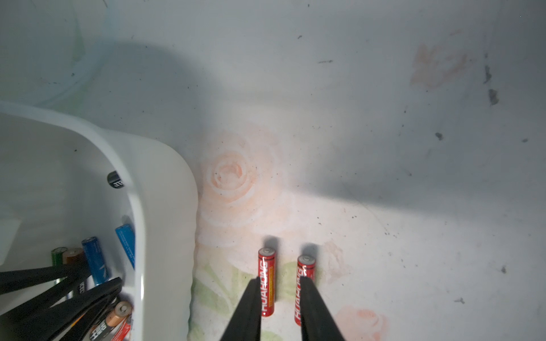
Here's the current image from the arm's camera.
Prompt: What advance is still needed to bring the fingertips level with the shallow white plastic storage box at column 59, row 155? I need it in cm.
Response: 10.6

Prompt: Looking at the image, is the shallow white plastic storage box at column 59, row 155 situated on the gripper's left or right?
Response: left

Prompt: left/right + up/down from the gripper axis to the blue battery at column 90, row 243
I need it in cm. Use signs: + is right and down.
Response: -17.4, 4.6

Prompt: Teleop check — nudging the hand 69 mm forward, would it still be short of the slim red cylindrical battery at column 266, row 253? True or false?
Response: False

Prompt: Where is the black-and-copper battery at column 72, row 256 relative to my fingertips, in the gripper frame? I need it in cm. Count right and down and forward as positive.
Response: -18.8, 5.5, 6.3

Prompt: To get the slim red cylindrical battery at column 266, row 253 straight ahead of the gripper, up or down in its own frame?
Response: down

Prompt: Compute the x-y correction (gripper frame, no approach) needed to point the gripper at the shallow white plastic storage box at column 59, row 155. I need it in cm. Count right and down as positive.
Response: -20.5, -2.2

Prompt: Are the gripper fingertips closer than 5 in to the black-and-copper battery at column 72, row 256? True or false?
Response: False

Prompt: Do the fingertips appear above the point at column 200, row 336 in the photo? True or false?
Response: True

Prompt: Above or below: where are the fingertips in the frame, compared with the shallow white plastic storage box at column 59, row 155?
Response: Below

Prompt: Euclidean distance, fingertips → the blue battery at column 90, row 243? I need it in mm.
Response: 193

